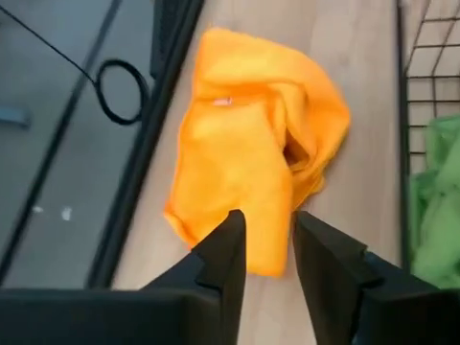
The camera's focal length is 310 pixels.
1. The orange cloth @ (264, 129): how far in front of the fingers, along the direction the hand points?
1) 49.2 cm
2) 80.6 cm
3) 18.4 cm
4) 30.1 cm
3)
